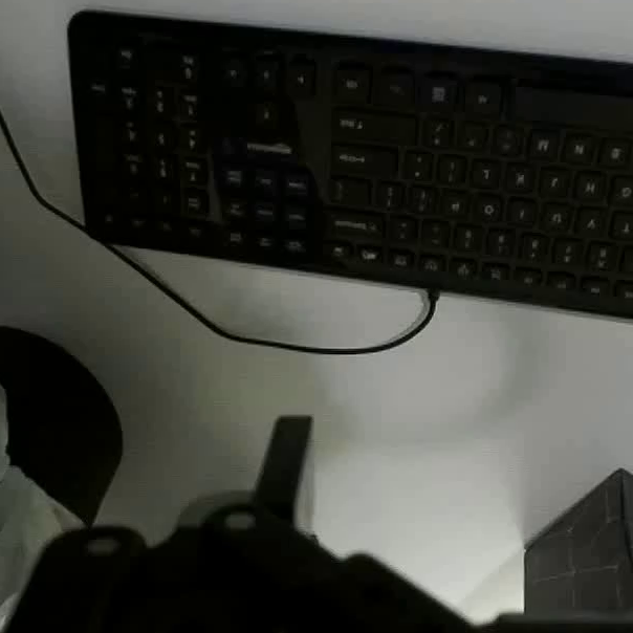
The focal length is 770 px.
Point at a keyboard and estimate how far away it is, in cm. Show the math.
Position in the image: (470, 181)
Opposite edges: (461, 293), (488, 50)
Span in the image = sqrt((488 - 461)^2 + (293 - 50)^2) = 244 px
Real span: about 13.6 cm
Distance = focal length * real span / span in the image = 770 * 13.6 / 244 = 42.9 cm
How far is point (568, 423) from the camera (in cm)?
51.6
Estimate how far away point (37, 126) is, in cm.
49.2
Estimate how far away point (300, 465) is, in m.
0.137
